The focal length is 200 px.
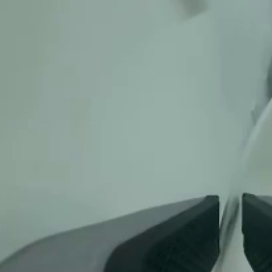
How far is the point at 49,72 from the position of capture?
0.290 metres

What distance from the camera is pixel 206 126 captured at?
545mm

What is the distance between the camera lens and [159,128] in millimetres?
432

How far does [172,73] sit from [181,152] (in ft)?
0.627

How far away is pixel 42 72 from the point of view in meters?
0.284

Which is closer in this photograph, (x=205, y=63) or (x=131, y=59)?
(x=131, y=59)

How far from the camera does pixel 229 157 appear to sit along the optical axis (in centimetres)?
64.7

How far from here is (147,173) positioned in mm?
425

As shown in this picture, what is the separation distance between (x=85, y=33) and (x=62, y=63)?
2.37 inches

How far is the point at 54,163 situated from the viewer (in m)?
0.313

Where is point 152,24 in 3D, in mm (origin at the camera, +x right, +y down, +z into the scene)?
(20, -227, 382)

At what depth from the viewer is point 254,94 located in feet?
2.501

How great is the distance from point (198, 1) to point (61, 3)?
14.70 inches

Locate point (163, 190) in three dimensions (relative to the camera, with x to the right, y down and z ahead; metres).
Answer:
(0.055, 0.123, 0.457)

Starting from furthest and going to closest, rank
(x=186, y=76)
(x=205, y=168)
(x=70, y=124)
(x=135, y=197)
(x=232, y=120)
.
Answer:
(x=232, y=120), (x=205, y=168), (x=186, y=76), (x=135, y=197), (x=70, y=124)

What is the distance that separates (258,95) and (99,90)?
2.547ft

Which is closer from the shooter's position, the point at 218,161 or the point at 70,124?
the point at 70,124

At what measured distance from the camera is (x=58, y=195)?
0.321m

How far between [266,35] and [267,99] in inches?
14.73

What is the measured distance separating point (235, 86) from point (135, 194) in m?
0.510

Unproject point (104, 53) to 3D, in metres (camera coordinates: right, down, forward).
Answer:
(-0.058, -0.134, 0.336)

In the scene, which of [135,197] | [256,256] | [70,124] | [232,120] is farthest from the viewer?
[232,120]
